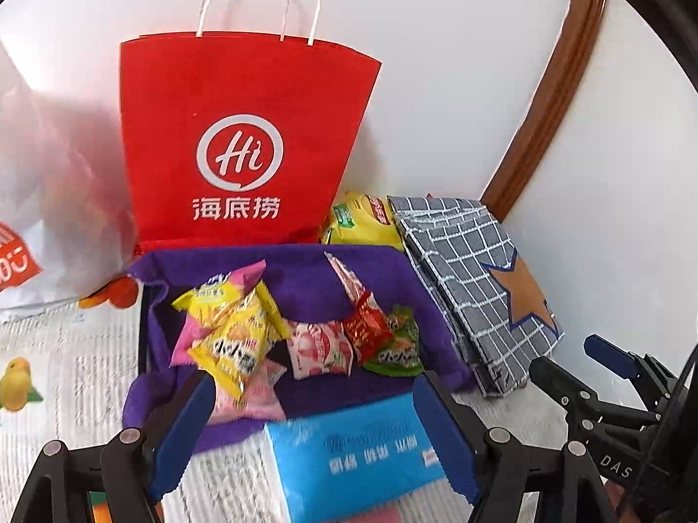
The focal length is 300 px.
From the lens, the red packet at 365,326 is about 31 cm away.
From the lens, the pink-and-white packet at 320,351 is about 30 cm away.
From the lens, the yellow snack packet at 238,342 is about 23 cm away.
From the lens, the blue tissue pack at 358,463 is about 20 cm away.
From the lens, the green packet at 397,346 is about 31 cm away.
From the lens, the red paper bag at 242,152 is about 26 cm away.
